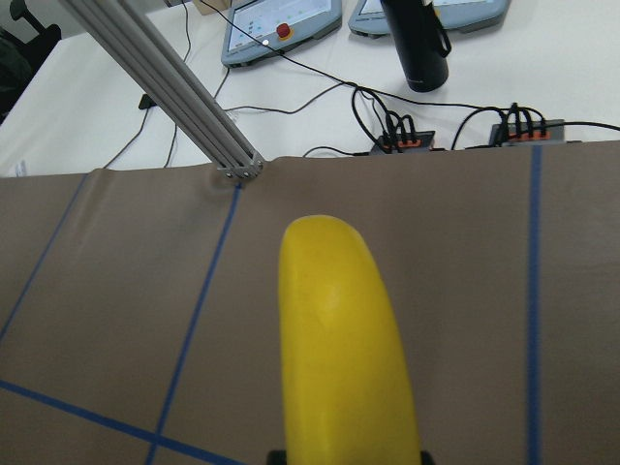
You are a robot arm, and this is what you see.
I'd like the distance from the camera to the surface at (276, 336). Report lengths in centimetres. About 52.3 cm.
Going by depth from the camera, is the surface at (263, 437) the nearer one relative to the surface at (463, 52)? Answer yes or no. yes
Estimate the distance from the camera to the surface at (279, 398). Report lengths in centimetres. The camera is 48.4 cm from the surface at (279, 398).
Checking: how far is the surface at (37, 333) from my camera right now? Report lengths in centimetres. Its depth is about 70.8 cm.
